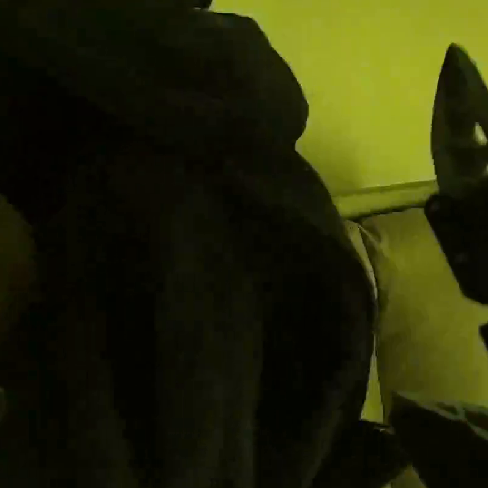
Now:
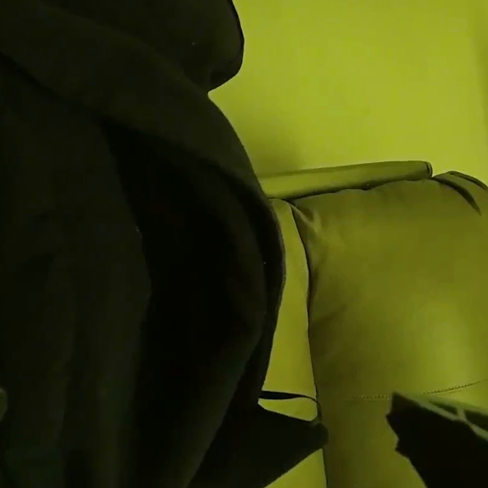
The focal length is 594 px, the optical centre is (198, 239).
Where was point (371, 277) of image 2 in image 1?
[439, 297]
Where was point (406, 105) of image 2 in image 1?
hidden
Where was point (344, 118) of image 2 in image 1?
[403, 129]
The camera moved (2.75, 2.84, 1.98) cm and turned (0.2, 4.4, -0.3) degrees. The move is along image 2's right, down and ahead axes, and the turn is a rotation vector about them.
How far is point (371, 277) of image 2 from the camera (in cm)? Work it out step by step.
In image 1: (439, 297)
Lens distortion: small
Corrected for the turn = (439, 297) rotated by (-0.2, -4.4, 0.3) degrees = (387, 299)
Shift in y = 299 - 277 = 22 px
Pixels from centre = 299 - 239 = 60 px
Depth = (focal length · move down - pixels from centre · move ahead) / shift = (594 · 2.84 - 60 · 1.98) / 22 = (1686.96 - 118.8) / 22 = 1568.16 / 22 = 71.3 cm
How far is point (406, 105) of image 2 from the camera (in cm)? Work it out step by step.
In image 1: hidden, so can't triangulate
Depth by eye ≈ 119.2 cm
